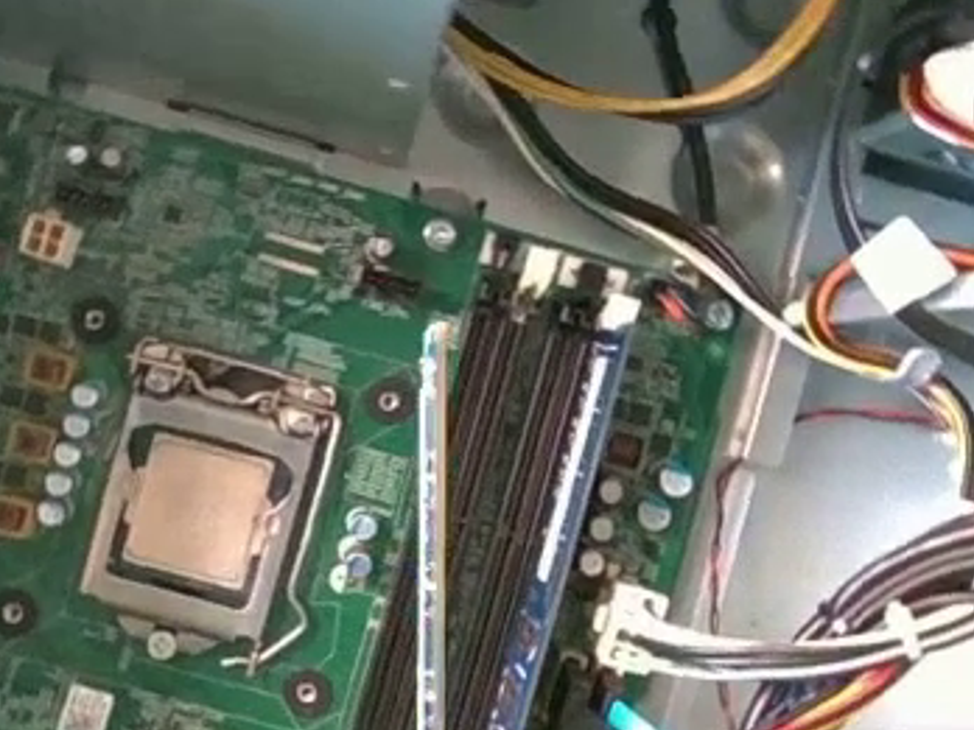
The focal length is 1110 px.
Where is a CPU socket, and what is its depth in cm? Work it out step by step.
Location: (222, 457)
Opposite edges: (176, 631), (243, 362)
Size in pixels = √((243 − 176)² + (631 − 362)²) = 277 px
True size ≈ 6.8 cm
Depth = focal length × true size ÷ size in pixels = 1110 × 6.8 ÷ 277 = 27.2 cm
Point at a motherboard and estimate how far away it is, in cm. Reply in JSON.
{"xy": [54, 647], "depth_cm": 27.4}
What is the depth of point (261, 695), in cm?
27.5
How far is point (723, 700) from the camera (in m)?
0.289
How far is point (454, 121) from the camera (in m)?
0.288
